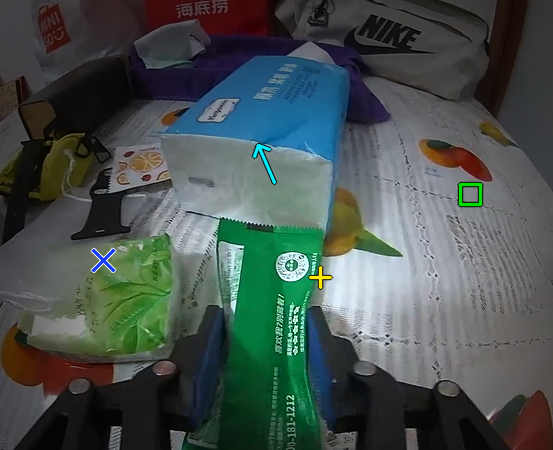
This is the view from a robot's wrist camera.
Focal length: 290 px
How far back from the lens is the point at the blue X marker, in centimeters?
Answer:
roughly 10.9cm
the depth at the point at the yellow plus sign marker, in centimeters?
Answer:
roughly 14.0cm
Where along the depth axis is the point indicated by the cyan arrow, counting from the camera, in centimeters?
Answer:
roughly 12.3cm
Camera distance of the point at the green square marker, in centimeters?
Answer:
roughly 19.7cm
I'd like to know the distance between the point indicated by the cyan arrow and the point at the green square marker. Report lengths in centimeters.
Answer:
roughly 18.6cm
